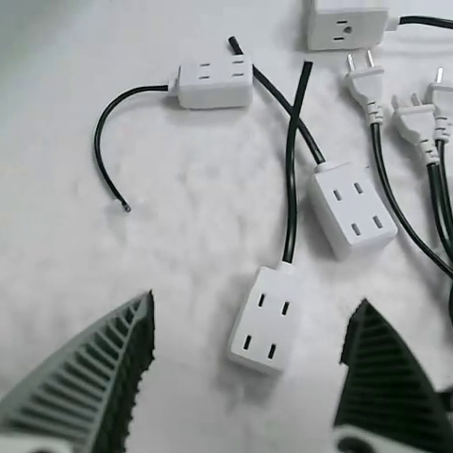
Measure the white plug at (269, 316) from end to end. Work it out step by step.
Physical span ≈ 5.2 cm
Edges: (253, 368), (286, 263)
Span in the image = sqrt((286 - 253)^2 + (368 - 263)^2) = 110 px
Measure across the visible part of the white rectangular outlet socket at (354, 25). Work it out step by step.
Physical span ≈ 4.3 cm
Edges: (309, 25), (386, 25)
Span in the image = 386 - 309 = 77 px
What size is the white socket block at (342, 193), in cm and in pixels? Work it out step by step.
Physical span ≈ 4.8 cm
Edges: (327, 162), (371, 252)
Span in the image = sqrt((371 - 327)^2 + (252 - 162)^2) = 100 px
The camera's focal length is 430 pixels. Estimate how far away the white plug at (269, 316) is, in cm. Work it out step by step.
Depth = focal length * physical span / span in the image = 430 * 5.2 / 110 = 20.3 cm
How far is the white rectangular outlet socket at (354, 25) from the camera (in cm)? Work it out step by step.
Depth = focal length * physical span / span in the image = 430 * 4.3 / 77 = 24.0 cm
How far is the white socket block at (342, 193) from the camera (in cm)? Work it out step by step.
Depth = focal length * physical span / span in the image = 430 * 4.8 / 100 = 20.6 cm
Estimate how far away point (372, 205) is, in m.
0.20
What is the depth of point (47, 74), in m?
0.28
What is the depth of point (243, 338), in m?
0.19
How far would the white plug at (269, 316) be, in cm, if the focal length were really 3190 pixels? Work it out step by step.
Depth = focal length * physical span / span in the image = 3190 * 5.2 / 110 = 150.8 cm
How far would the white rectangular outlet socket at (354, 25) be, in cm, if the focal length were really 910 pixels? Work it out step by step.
Depth = focal length * physical span / span in the image = 910 * 4.3 / 77 = 50.8 cm
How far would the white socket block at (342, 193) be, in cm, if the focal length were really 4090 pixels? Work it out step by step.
Depth = focal length * physical span / span in the image = 4090 * 4.8 / 100 = 196.3 cm
